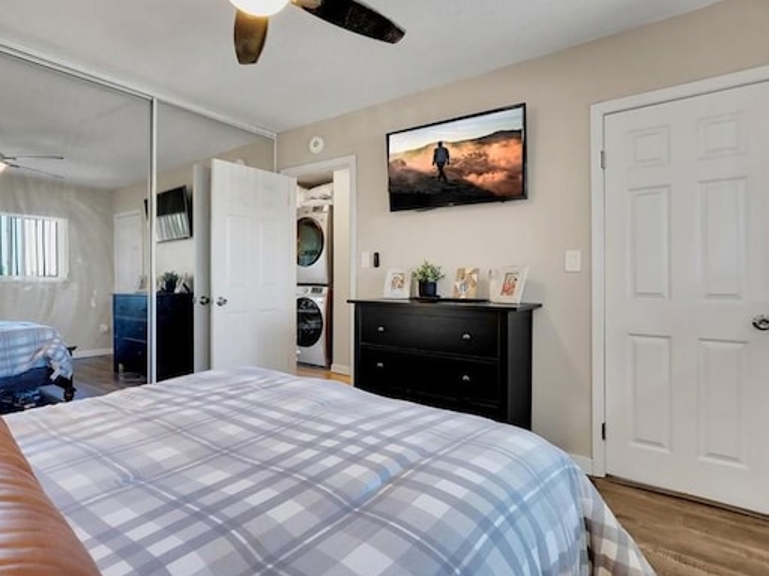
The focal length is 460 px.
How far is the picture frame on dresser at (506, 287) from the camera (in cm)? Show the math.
Opposite edges: (489, 284), (525, 284)
Physical size ~ 22.3 cm
Apparent size = 525 - 489 = 36 px
Depth = focal length * physical size / apparent size = 460 * 22.3 / 36 = 284.9 cm
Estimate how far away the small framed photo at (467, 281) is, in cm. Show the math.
Opposite edges: (466, 267), (466, 298)
Physical size ~ 20.4 cm
Apparent size = 298 - 267 = 31 px
Depth = focal length * physical size / apparent size = 460 * 20.4 / 31 = 302.7 cm
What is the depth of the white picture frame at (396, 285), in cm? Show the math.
Opposite edges: (397, 269), (397, 299)
Physical size ~ 21.7 cm
Apparent size = 299 - 269 = 30 px
Depth = focal length * physical size / apparent size = 460 * 21.7 / 30 = 332.7 cm
